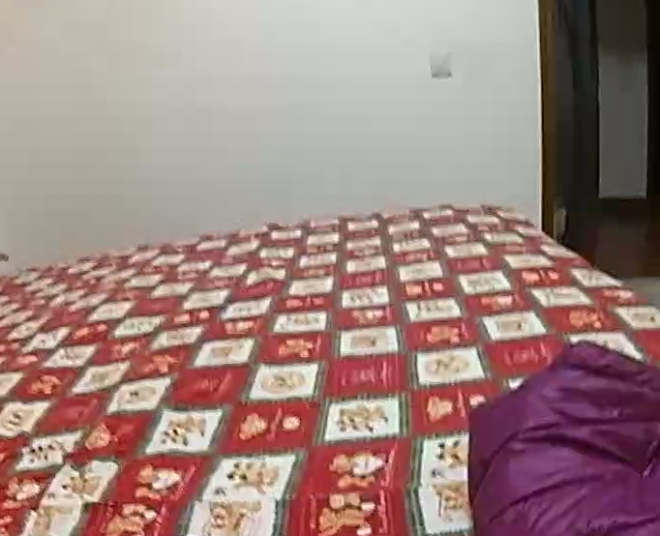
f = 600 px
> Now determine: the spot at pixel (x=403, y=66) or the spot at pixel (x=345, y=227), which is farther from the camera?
spot at pixel (x=403, y=66)
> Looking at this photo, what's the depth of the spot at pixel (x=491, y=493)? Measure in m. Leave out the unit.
0.34
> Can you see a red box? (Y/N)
N
